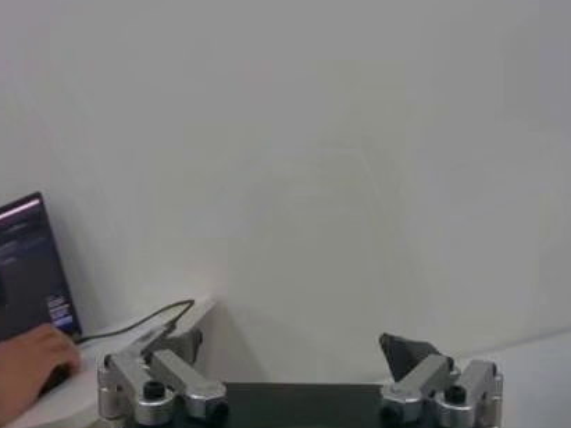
Q1. Report the depth value at the surface at (202, 289). (in centimeters)
A1. 72.2 cm

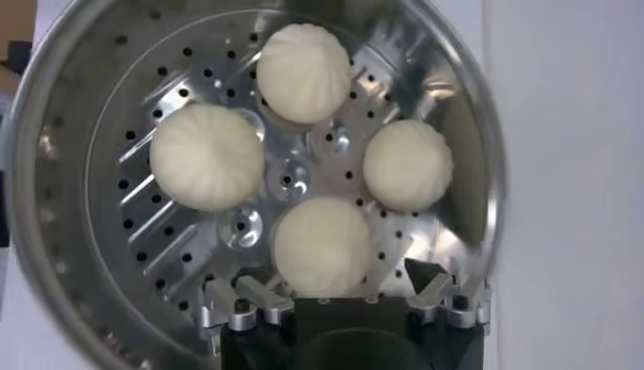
Q2. Report the depth value at the buns at (321, 239). (in centimeters)
A2. 21.9 cm

